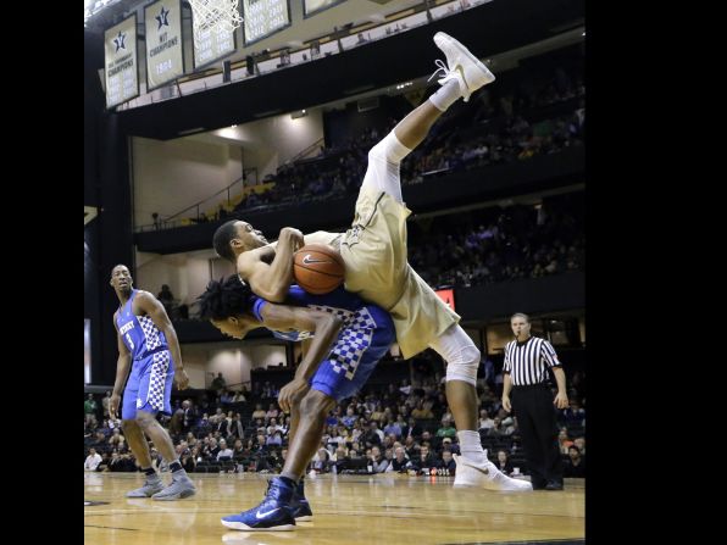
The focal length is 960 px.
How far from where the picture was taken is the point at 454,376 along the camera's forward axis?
462 cm

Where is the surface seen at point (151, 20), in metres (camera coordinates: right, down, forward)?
(-2.64, -3.15, 11.93)

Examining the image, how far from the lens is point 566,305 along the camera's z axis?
58.2 ft

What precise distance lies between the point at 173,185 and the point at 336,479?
16.4 metres

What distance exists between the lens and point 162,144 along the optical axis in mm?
25959

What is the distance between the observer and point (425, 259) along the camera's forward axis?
833 inches

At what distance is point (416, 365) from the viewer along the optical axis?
70.5 feet

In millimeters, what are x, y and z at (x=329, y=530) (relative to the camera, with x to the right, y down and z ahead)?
(-133, 1024, 3814)

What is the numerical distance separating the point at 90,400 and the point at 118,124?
7696mm

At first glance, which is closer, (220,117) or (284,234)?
(284,234)

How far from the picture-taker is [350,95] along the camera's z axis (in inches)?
870

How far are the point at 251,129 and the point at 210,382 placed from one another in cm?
694

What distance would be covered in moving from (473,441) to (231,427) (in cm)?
1315

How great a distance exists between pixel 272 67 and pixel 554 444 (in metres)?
15.5

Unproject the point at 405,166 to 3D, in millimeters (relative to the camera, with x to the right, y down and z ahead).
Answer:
(974, -2458, 22351)

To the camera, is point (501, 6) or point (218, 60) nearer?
point (218, 60)

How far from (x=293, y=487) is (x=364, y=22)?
17.7 m

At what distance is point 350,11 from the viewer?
17360 millimetres

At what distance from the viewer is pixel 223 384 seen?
80.1ft

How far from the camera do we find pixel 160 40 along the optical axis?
1177 cm

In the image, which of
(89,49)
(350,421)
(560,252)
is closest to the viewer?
(350,421)

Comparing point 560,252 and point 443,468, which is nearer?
point 443,468

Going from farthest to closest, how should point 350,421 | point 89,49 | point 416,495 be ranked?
point 89,49 > point 350,421 > point 416,495
